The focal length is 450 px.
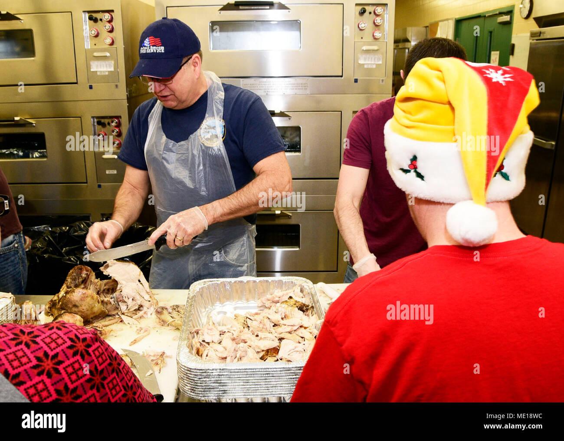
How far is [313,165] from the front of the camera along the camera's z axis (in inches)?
151

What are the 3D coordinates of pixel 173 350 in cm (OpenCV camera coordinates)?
(-41, 48, 167)

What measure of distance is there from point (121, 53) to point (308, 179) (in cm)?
184

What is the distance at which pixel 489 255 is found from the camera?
843 millimetres

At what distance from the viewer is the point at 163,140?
7.72 ft

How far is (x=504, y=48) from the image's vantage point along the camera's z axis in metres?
5.11

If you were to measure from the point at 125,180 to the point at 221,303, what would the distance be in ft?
3.43

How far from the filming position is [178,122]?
2.36m

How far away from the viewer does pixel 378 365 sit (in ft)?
2.82

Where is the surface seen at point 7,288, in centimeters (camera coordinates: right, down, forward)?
(-159, 39, 259)

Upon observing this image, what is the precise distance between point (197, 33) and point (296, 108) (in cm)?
100

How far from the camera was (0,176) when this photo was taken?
2516 millimetres

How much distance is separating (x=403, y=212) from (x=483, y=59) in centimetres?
442

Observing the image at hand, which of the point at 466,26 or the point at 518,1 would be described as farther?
the point at 466,26

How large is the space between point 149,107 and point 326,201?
186 cm

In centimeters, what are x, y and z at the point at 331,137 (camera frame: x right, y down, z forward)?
(42, -71, 380)

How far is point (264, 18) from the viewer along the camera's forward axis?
3615 millimetres

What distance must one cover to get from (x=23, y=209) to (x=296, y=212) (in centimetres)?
240

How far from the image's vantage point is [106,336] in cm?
176
